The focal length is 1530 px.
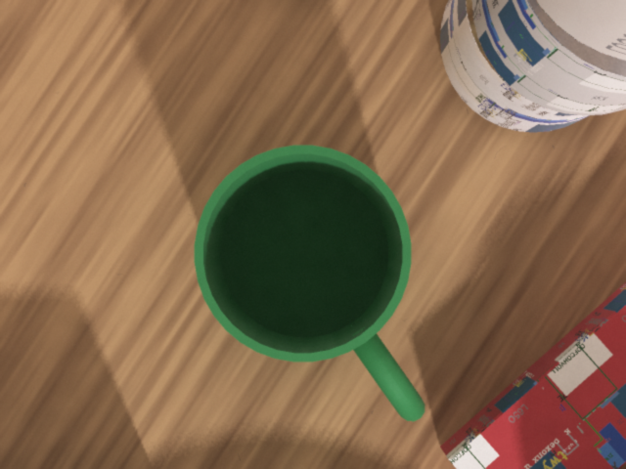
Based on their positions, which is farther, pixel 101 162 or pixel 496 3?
pixel 101 162

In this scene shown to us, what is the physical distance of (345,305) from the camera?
23.81 inches

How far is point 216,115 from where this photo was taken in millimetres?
610

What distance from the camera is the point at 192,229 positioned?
0.609 metres

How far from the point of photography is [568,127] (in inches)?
24.00

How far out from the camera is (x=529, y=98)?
491mm

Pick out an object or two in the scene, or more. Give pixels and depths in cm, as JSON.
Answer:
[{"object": "mug", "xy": [308, 261], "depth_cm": 60.5}]

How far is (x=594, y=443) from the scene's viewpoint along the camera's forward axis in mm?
570

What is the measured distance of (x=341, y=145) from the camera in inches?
24.00

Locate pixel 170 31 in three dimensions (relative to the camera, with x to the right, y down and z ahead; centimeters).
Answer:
(-5.7, -8.1, 61.0)

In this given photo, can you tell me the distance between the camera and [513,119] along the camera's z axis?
0.572 m

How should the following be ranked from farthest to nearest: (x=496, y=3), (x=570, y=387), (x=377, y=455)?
(x=377, y=455) > (x=570, y=387) > (x=496, y=3)

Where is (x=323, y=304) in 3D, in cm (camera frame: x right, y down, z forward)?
(0.4, 2.8, 60.5)

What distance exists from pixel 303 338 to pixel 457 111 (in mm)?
109

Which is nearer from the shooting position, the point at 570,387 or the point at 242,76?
the point at 570,387

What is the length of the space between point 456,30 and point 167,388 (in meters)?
0.185

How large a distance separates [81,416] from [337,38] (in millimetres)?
182

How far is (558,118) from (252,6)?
13.9cm
